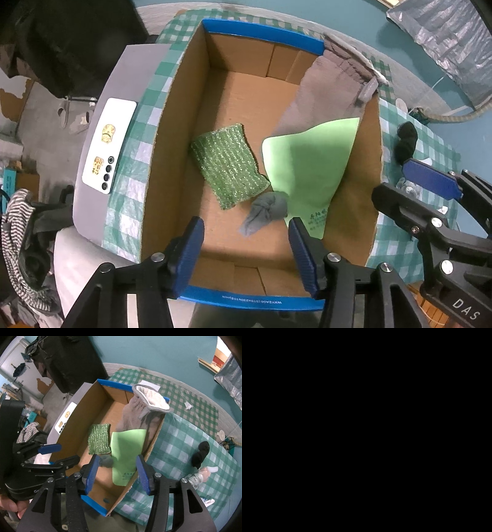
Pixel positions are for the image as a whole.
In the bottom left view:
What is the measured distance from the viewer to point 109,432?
31.5 cm

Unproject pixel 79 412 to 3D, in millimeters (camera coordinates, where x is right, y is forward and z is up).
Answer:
(-115, 265, 66)

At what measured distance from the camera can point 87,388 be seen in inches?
16.34

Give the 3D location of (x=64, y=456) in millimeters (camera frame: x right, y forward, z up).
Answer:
(-179, 276, -77)

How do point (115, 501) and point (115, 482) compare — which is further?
point (115, 482)

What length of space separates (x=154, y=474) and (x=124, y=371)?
40.37 inches

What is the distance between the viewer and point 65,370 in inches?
24.91

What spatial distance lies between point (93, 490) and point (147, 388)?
306mm

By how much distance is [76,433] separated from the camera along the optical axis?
0.961ft

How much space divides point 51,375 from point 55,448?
96.8cm

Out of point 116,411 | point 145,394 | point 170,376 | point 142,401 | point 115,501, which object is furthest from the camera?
point 170,376

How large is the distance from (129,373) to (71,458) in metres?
0.96

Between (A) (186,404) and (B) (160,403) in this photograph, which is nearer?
(B) (160,403)

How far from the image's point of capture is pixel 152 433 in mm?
200

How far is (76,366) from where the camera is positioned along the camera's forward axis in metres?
0.70

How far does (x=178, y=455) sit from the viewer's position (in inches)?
9.45

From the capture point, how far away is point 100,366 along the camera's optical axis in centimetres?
93.4
